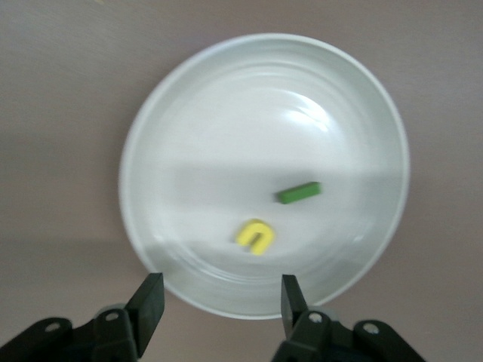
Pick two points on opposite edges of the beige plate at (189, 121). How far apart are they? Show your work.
True size ≈ 19.8 cm
Opposite edges: (122, 216), (404, 134)
Apparent size = √((404 - 122)² + (216 - 134)²) = 294 px
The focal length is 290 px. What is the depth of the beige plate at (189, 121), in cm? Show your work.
Distance from the camera = focal length × true size / apparent size = 290 × 19.8 / 294 = 19.5 cm
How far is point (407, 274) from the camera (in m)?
0.261
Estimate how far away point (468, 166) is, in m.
0.247
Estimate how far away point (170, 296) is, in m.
0.231
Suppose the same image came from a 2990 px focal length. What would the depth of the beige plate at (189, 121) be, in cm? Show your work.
Distance from the camera = focal length × true size / apparent size = 2990 × 19.8 / 294 = 201.4 cm
